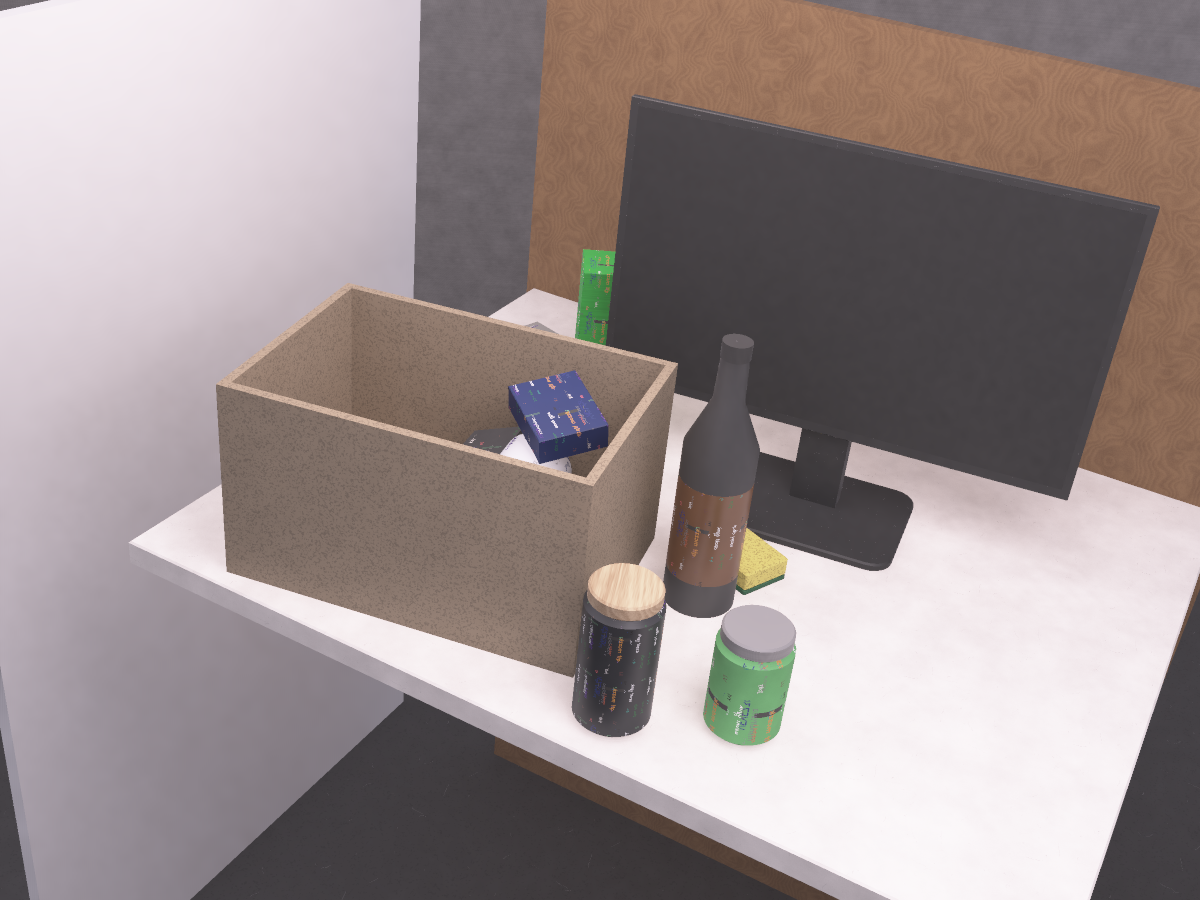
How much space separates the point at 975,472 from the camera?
5.043 ft

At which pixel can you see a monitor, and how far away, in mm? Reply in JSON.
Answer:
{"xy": [871, 309], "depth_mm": 1495}

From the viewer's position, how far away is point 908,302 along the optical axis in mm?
1476

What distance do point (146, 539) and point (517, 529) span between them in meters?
0.443

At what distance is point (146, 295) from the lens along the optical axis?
1.711m

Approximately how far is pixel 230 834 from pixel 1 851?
374 mm

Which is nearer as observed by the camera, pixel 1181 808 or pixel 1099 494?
pixel 1099 494

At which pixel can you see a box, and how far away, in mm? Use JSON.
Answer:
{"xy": [558, 416], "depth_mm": 1402}

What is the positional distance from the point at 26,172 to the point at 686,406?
0.828 m

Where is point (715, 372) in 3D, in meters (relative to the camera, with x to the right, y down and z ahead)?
(0.131, -0.088, 1.602)

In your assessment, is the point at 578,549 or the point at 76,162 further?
the point at 76,162

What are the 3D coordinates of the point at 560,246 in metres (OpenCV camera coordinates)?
(-0.057, -0.294, 2.039)

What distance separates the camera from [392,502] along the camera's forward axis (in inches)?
52.32

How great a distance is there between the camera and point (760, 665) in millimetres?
1244

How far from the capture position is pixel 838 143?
142.7 centimetres

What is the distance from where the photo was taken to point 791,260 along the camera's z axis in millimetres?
1504

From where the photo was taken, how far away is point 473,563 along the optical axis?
1.331 m

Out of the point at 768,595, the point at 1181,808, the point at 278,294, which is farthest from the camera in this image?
the point at 1181,808

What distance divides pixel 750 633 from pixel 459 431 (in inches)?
18.59
